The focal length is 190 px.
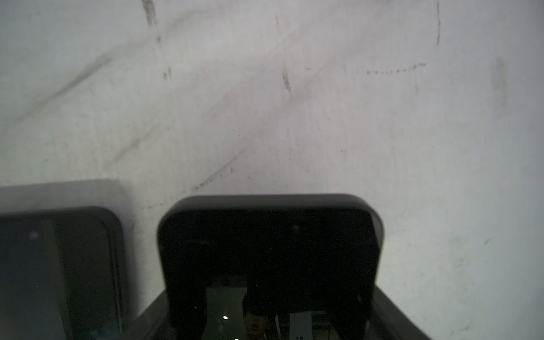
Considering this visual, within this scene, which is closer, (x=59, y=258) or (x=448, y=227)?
(x=59, y=258)

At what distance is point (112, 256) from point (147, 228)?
0.016 m

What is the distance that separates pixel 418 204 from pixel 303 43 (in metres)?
0.119

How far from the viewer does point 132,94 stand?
0.091 meters

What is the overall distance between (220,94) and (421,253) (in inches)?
6.18

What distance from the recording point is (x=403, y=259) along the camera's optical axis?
124mm

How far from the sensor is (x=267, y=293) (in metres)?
0.070

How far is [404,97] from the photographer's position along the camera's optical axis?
12.1cm

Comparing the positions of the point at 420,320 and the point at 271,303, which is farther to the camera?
the point at 420,320

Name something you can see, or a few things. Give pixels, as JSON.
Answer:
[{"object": "black phone", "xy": [271, 235]}]

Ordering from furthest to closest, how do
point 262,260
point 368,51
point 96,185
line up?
1. point 368,51
2. point 96,185
3. point 262,260

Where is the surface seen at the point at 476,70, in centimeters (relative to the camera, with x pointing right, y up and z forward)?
(14.3, 6.0, 13.2)

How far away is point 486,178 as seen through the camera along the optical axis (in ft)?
0.446

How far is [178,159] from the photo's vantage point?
0.096 metres

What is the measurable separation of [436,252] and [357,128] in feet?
0.321

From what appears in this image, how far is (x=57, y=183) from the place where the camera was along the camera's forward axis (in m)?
0.086

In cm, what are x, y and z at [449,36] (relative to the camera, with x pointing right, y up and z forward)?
(12.0, 7.9, 12.6)

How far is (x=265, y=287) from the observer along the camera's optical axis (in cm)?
7.0
